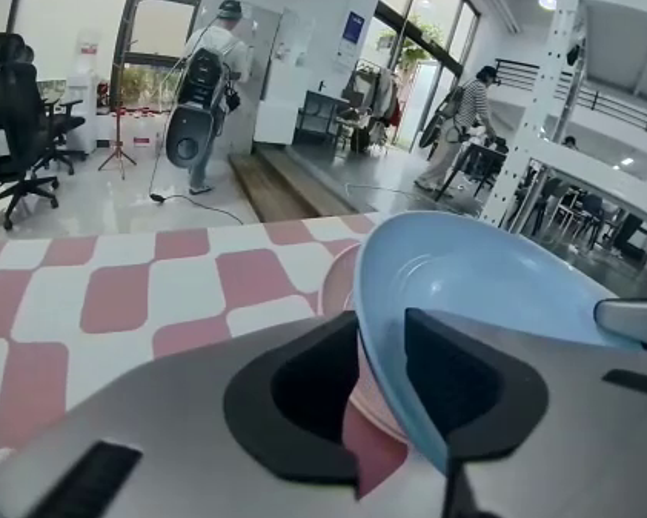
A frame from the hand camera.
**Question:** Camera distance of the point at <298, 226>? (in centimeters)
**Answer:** 36.8

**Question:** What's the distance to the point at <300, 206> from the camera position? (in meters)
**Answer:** 1.889

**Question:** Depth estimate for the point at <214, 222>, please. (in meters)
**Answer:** 1.699

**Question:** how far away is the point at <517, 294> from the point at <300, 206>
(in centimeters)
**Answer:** 183.9

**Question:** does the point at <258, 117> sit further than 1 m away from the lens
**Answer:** yes

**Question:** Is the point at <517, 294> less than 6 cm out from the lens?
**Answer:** no

